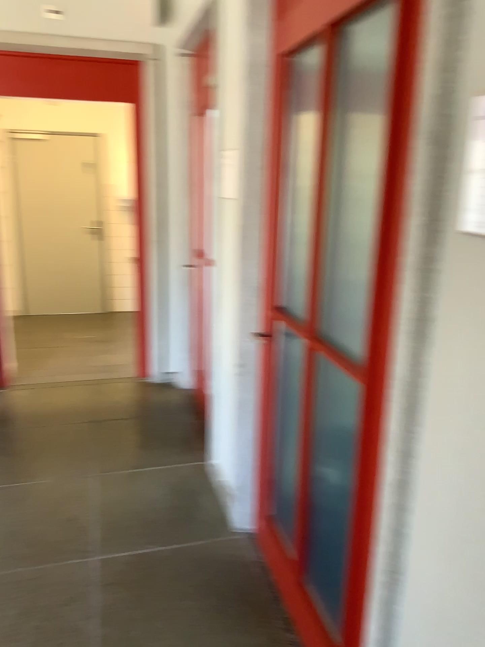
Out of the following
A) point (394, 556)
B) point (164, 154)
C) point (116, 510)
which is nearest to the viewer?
point (394, 556)

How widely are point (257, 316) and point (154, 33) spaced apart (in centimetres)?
264

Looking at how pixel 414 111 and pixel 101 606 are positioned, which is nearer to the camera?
pixel 414 111

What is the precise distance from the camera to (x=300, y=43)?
5.87 feet

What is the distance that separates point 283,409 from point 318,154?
101 centimetres

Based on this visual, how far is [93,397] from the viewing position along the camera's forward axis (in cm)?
393

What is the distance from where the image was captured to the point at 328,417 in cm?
261

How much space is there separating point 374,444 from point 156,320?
10.6 ft

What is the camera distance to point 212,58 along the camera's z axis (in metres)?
2.86

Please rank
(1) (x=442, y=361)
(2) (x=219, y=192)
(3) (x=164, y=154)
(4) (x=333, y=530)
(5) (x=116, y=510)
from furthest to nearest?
(3) (x=164, y=154)
(5) (x=116, y=510)
(2) (x=219, y=192)
(4) (x=333, y=530)
(1) (x=442, y=361)

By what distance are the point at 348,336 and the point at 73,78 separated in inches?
104

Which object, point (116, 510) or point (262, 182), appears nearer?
point (262, 182)

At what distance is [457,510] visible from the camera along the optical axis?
0.91 meters

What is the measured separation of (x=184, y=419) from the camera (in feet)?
11.9

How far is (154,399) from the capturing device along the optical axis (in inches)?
155

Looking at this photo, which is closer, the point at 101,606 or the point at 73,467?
the point at 101,606

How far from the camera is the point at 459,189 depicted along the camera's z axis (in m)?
0.87

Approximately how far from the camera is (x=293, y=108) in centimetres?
207

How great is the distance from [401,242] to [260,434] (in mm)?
1308

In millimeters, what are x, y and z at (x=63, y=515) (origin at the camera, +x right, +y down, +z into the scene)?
(-845, 944, 2541)

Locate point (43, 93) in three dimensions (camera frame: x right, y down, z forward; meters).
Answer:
(-1.37, -1.53, 3.69)

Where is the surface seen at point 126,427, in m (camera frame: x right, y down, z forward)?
(-0.75, 0.72, 3.47)

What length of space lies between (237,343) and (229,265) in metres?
0.33
